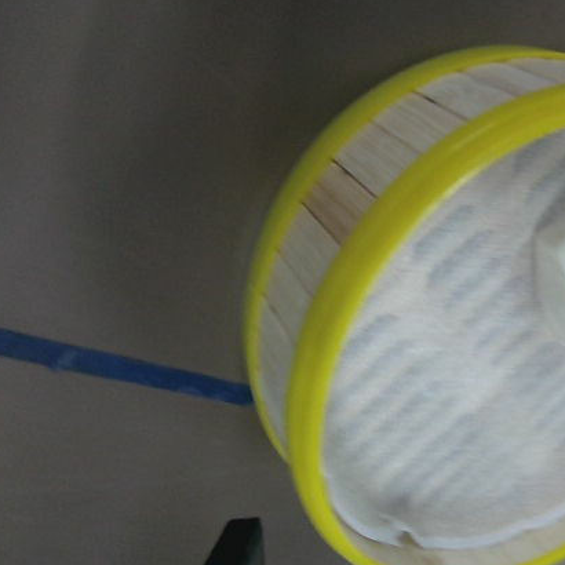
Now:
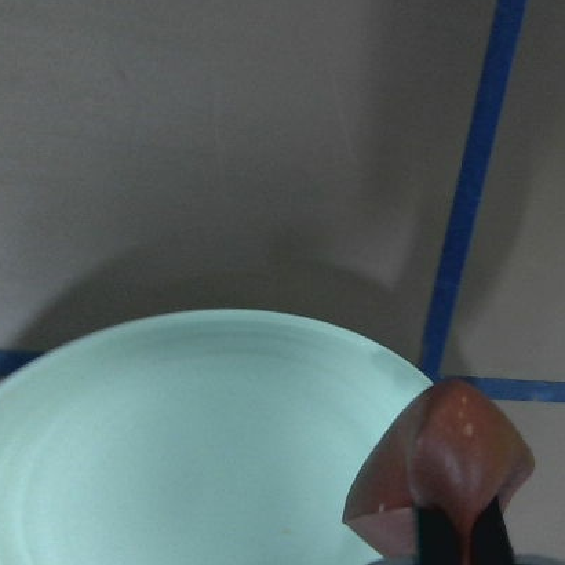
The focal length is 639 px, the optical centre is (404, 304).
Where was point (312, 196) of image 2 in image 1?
out of view
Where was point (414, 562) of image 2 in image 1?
on the gripper
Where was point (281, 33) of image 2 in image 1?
out of view
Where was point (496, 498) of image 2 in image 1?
on the gripper
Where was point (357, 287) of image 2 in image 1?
out of view
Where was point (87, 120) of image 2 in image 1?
out of view
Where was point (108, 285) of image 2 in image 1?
out of view
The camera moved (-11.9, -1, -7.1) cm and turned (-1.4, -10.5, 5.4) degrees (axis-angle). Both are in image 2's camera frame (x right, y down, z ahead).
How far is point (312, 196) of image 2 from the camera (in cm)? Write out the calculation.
Match in image 1: out of view, so can't triangulate
Depth by eye ≈ 23.7 cm
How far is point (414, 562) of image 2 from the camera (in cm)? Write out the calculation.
Match in image 1: it moves with the camera, so can't triangulate
Depth by eye ≈ 12.7 cm
